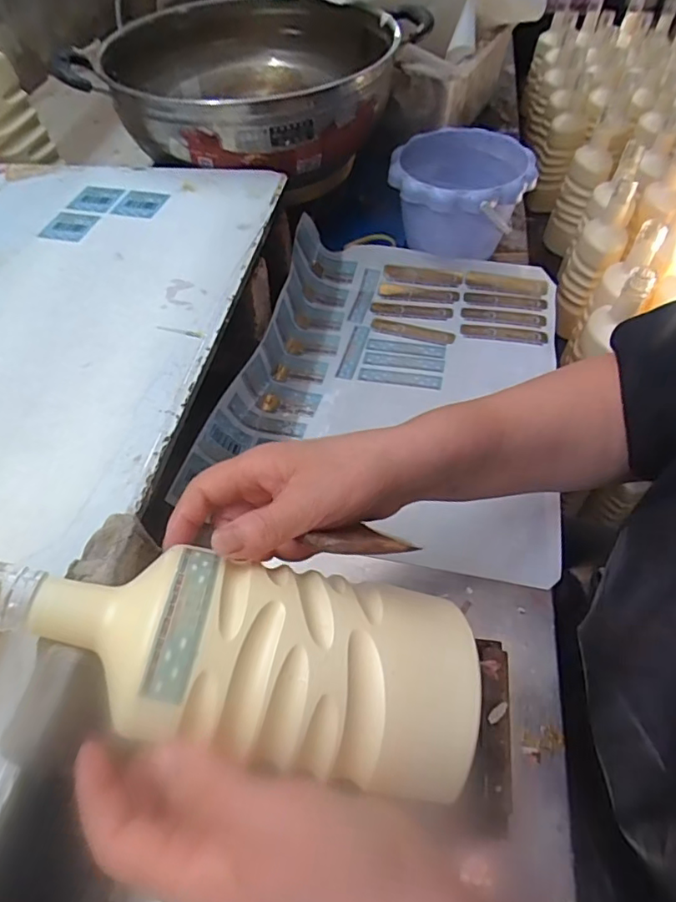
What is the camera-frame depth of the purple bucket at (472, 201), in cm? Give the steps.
Edge pixels: (388, 182), (536, 182)
Actual span across the view ≈ 18.2 cm
Apparent span = 536 − 388 = 148 px
Focal length ≈ 550 px
Depth = focal length × actual span / apparent span = 550 × 18.2 / 148 = 67.6 cm
